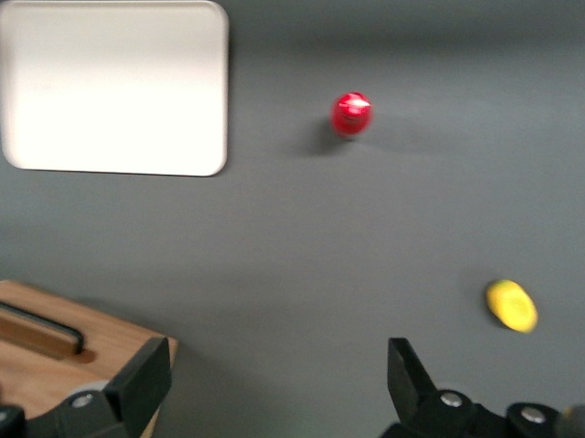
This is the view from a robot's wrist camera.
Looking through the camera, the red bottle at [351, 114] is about 16.3 inches away.
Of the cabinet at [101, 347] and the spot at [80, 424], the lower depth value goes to the spot at [80, 424].
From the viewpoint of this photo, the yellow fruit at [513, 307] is 22.0 inches away.
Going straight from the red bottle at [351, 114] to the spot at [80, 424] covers 15.1 inches.
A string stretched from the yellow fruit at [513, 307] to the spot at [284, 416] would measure 16.8 inches.
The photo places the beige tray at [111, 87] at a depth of 24.1 inches.
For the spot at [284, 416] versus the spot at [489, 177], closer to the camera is the spot at [489, 177].
